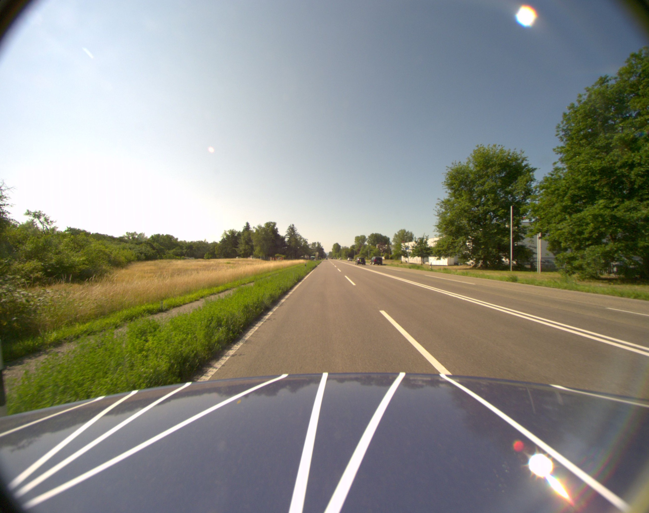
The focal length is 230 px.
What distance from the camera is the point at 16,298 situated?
4646 mm

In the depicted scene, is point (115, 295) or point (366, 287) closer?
point (115, 295)

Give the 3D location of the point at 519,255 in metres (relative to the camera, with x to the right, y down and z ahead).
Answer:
(21.35, -0.43, 25.08)

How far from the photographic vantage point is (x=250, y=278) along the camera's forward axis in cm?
1720

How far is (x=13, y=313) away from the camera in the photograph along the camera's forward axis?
4626 millimetres

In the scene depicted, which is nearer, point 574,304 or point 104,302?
point 104,302

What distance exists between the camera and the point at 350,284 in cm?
1301

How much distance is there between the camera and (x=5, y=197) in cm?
1368

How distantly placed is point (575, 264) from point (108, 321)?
22927mm

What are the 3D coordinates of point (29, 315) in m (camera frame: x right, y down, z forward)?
(-6.66, 1.28, 5.12)

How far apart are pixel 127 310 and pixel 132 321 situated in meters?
1.35

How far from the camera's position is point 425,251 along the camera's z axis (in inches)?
1878

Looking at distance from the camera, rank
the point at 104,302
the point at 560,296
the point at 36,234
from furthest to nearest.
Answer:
1. the point at 36,234
2. the point at 560,296
3. the point at 104,302

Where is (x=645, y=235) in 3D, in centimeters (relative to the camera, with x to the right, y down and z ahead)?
(1768, -131, 1258)

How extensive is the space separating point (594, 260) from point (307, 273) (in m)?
19.5

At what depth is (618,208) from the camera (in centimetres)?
1376

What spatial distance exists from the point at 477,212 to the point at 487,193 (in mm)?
6942

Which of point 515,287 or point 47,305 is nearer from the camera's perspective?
point 47,305

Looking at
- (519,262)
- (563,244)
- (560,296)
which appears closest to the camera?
(560,296)

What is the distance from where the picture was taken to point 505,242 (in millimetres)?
24573

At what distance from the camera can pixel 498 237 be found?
25129 mm

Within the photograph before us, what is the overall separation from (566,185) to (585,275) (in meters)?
6.21

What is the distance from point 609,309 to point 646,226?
11.1 meters
